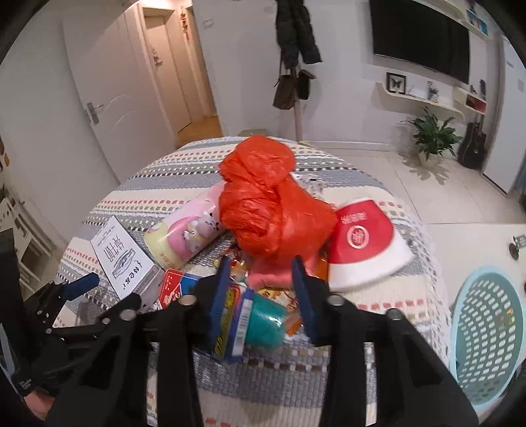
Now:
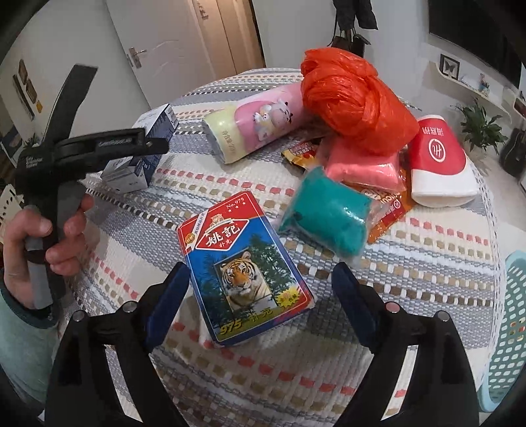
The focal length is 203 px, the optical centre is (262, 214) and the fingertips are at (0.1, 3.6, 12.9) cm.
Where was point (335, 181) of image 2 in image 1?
[256, 290]
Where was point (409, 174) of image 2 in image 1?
[328, 267]
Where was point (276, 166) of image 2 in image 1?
[211, 271]
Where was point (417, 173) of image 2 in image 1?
[334, 267]
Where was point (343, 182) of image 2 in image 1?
[264, 287]
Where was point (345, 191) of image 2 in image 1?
[261, 306]
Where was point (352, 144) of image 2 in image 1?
[266, 259]
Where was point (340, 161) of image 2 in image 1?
[259, 271]
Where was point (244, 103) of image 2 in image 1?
[174, 221]
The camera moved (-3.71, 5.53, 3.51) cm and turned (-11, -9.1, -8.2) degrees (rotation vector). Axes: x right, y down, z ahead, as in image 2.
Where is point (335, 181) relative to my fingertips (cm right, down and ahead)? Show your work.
In image 1: (256, 290)
Lens distortion: too large to triangulate
Estimated depth ≈ 12.6 cm
Right of the camera ≈ 4.8 cm
Down from the camera ≈ -2.1 cm
From the fingertips = (right, down, depth) - fingertips = (4.8, -2.1, 12.6) - (0.1, 3.6, 12.9) = (4.7, -5.7, -0.3) cm
Between the fingers? no
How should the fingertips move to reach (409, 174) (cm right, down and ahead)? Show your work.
In image 1: (328, 267)
Lens distortion: too large to triangulate
Estimated depth ≈ 13.3 cm
Right of the camera ≈ 12.1 cm
Down from the camera ≈ -3.3 cm
From the fingertips = (right, down, depth) - fingertips = (12.1, -3.3, 13.3) - (0.1, 3.6, 12.9) = (12.0, -6.9, 0.4) cm
Between the fingers? no
